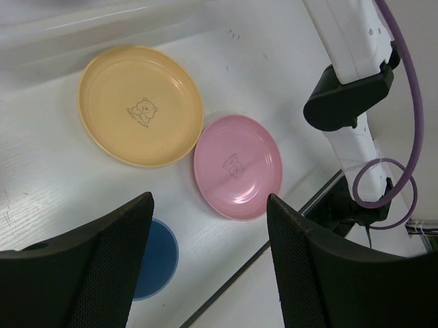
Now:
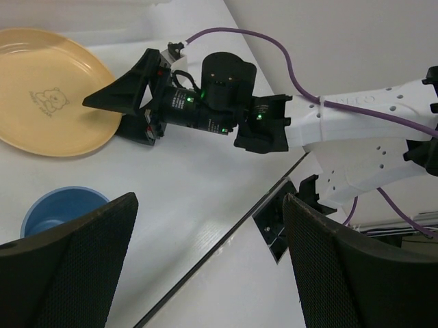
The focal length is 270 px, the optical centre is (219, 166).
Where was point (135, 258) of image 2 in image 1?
[192, 257]
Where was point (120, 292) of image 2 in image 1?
[179, 288]
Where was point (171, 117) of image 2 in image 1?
moved
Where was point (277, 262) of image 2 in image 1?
hidden
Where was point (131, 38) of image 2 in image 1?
[188, 32]
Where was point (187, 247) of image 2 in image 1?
[239, 246]
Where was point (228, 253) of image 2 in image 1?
hidden
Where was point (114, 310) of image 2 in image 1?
[174, 303]
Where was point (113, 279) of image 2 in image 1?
on the gripper
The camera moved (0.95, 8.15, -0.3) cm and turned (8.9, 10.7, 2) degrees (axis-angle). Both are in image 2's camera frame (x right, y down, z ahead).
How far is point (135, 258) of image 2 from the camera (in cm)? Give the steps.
In image 1: (192, 257)
Lens distortion: small
Without the rotation = (192, 257) rotated by (-8.9, -10.7, -2) degrees = (140, 313)
Shift in y = 313 - 258 = 55 px
Pixels from centre = 313 - 166 = 147 px
Depth = (focal length * move down - pixels from centre * move ahead) / shift = (270 * 8.15 - 147 * (-0.3)) / 55 = (2200.5 - (-44.1)) / 55 = 2244.6 / 55 = 40.8 cm
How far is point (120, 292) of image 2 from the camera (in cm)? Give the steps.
In image 1: (179, 288)
Lens distortion: small
Without the rotation = (179, 288) rotated by (-8.9, -10.7, -2) degrees = (125, 353)
Shift in y = 353 - 292 = 61 px
Pixels from centre = 353 - 166 = 187 px
Depth = (focal length * move down - pixels from centre * move ahead) / shift = (270 * 8.15 - 187 * (-0.3)) / 61 = (2200.5 - (-56.1)) / 61 = 2256.6 / 61 = 37.0 cm
